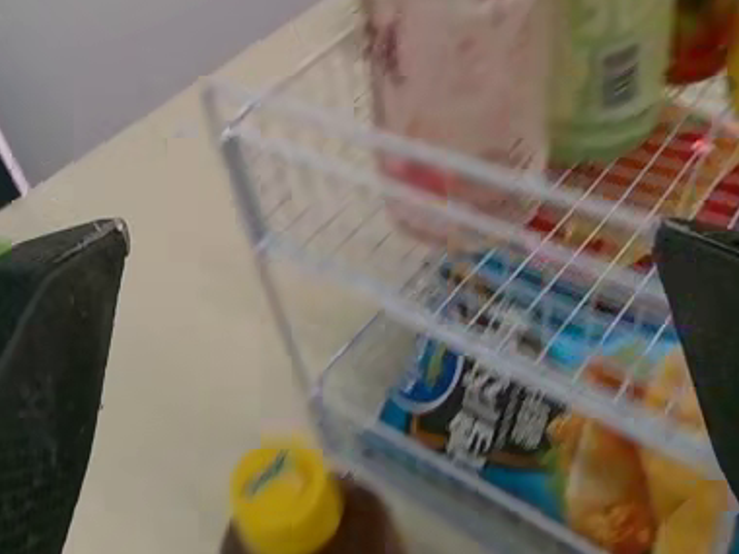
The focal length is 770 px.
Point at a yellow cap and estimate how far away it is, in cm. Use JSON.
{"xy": [286, 490], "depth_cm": 21.6}
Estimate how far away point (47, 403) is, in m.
0.072
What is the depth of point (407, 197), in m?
0.259
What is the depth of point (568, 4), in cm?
26.2
